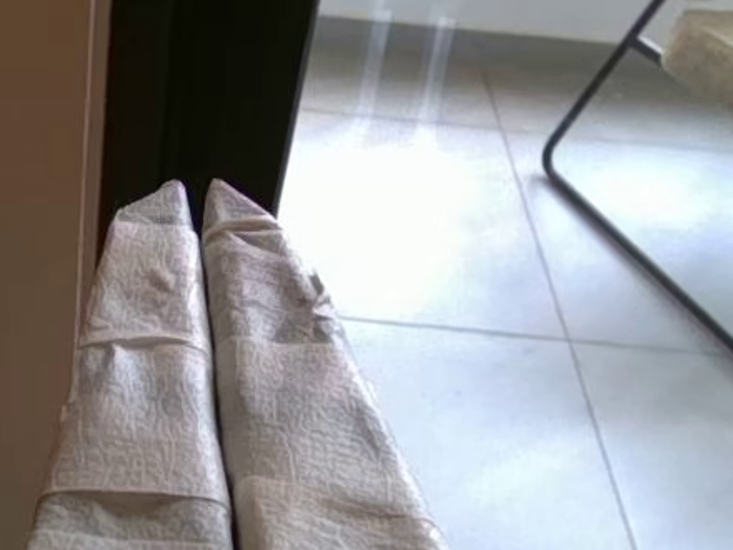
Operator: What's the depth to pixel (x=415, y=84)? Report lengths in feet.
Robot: 7.3 ft
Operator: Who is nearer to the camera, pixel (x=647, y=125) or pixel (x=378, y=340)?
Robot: pixel (x=378, y=340)
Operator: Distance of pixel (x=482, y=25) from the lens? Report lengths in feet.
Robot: 7.5 ft
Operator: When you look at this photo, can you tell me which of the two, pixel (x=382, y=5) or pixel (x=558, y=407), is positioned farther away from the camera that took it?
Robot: pixel (x=382, y=5)
